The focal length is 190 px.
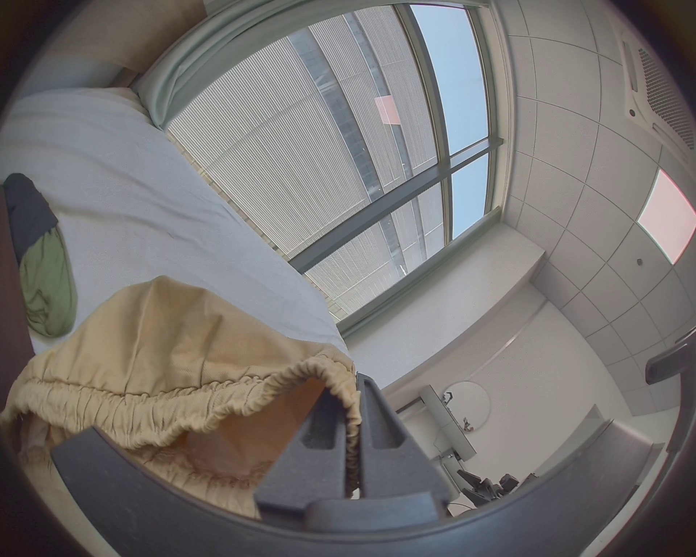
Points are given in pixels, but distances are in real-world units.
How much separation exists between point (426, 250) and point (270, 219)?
1.712 meters

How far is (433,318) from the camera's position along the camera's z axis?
1.907 meters

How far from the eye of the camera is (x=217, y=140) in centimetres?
72.9

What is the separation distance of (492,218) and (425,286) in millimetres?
1357

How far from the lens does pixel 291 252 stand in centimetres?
147.5

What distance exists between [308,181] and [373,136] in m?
0.566

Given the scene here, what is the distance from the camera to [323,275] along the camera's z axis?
5.451ft

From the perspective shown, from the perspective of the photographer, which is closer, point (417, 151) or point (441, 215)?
point (417, 151)

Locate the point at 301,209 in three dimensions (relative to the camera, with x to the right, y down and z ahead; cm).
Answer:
(-32.6, -49.6, 126.7)

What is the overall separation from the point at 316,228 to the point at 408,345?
1.486 m

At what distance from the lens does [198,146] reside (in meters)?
0.695

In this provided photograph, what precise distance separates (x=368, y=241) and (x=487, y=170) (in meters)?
1.796

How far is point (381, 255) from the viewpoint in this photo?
1817 mm

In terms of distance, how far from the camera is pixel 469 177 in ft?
5.516

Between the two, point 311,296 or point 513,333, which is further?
point 513,333

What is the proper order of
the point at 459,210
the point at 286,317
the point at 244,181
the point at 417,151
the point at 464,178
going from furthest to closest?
the point at 459,210, the point at 464,178, the point at 417,151, the point at 244,181, the point at 286,317

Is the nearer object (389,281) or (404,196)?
(404,196)

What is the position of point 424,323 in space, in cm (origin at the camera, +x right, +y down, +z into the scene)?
(83.7, 48.7, 191.9)

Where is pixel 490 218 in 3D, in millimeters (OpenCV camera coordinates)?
(1892, -795, 2049)

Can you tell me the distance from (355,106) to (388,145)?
1.312 ft

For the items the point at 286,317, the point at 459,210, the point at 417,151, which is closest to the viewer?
the point at 286,317

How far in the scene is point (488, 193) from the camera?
194.7 centimetres

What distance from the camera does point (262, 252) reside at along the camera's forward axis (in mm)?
978
